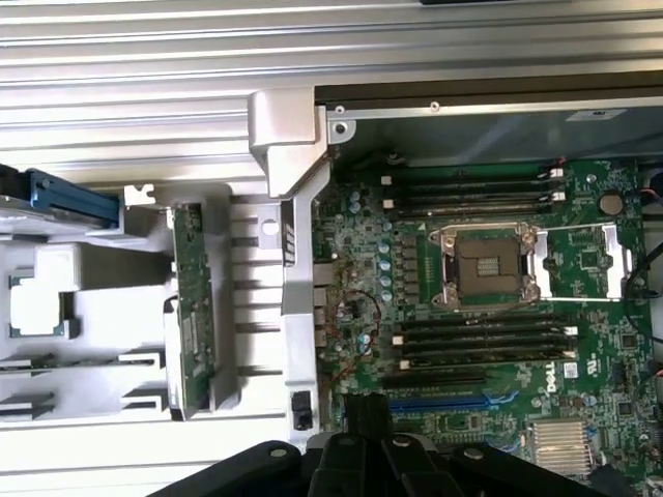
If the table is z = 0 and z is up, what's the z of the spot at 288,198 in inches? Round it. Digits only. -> 6
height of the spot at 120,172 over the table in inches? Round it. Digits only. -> 0
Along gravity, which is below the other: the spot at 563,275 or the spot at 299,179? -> spot at 563,275
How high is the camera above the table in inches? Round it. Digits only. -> 15
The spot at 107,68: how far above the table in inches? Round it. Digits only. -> 0
